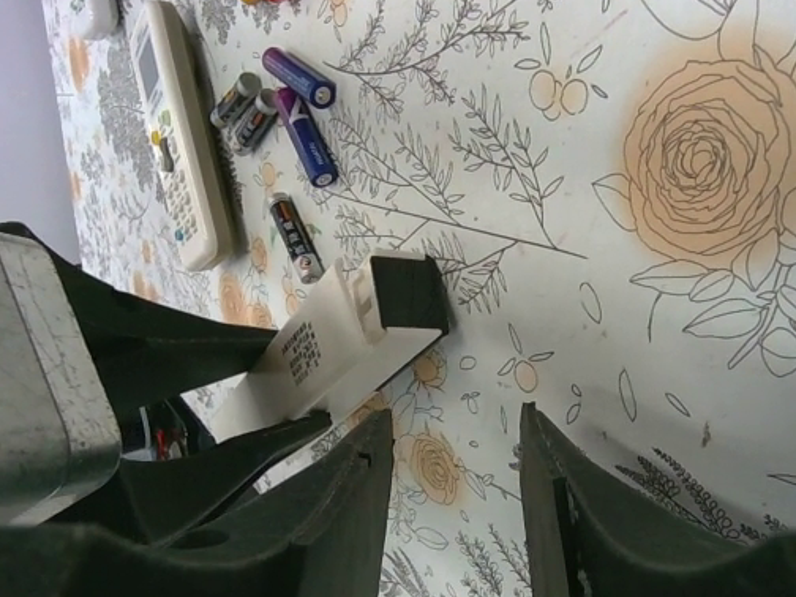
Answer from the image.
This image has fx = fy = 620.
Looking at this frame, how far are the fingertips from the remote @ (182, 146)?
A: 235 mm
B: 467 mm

A

